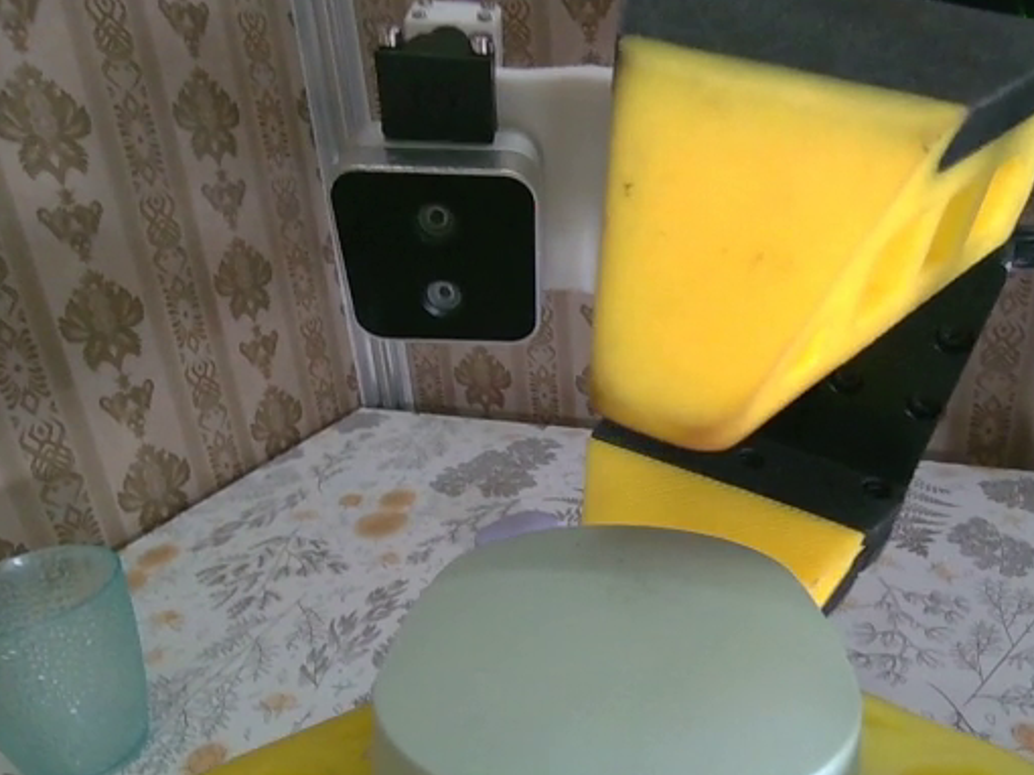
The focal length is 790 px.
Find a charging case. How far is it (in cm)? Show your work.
Position in the image: (619, 709)
Edges: (376, 726), (860, 726)
Size in pixels = 860 - 376 = 484 px
Actual size ~ 3.5 cm
Distance = focal length * actual size / size in pixels = 790 * 3.5 / 484 = 5.7 cm
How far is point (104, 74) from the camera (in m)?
0.56
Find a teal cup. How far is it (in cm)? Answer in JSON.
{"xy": [45, 652], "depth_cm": 33.5}
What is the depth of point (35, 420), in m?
0.54
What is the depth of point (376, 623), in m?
0.48
